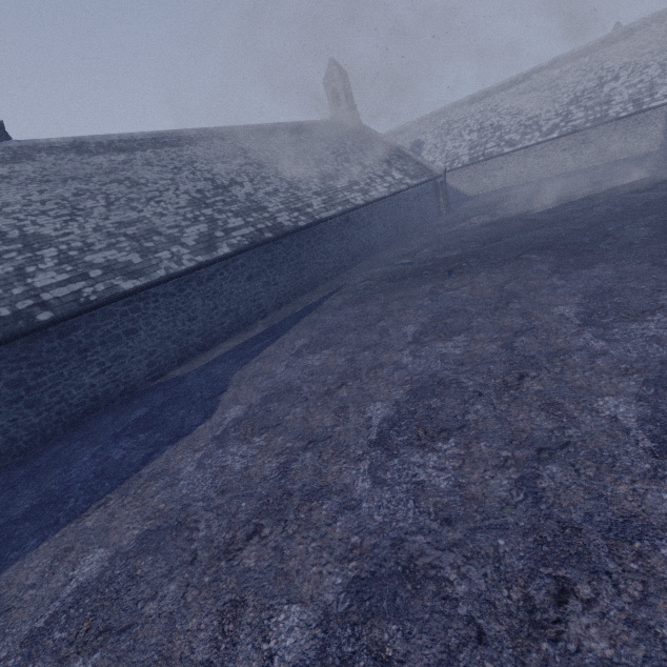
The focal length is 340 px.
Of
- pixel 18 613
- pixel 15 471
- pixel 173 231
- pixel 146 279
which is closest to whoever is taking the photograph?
pixel 18 613

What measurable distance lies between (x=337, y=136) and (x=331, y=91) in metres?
5.61

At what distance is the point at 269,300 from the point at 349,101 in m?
21.5

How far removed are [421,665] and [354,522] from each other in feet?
4.84

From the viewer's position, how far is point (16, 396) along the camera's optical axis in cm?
841

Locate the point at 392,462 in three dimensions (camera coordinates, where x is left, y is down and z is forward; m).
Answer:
(-0.83, 1.81, 4.72)

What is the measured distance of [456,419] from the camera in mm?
5131

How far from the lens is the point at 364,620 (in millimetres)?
3095

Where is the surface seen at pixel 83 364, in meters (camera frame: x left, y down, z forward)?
(6.96, 0.86, 9.41)

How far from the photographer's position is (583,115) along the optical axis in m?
26.2

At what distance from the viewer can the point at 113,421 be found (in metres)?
8.92

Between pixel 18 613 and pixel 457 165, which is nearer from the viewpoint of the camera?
pixel 18 613

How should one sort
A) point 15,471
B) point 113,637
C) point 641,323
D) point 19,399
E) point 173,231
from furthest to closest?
point 173,231 → point 19,399 → point 15,471 → point 641,323 → point 113,637

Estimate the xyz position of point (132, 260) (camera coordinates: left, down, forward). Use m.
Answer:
(6.47, -2.35, 10.83)

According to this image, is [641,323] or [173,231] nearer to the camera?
[641,323]

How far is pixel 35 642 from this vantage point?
3872 millimetres

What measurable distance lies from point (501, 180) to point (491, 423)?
32.9m

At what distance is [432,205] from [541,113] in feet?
47.7

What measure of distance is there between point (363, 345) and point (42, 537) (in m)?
6.97

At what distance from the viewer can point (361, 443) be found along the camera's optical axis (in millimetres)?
5270

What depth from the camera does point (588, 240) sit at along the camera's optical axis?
35.3 ft

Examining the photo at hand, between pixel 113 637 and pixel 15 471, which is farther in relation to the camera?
pixel 15 471

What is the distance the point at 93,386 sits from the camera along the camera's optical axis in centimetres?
958
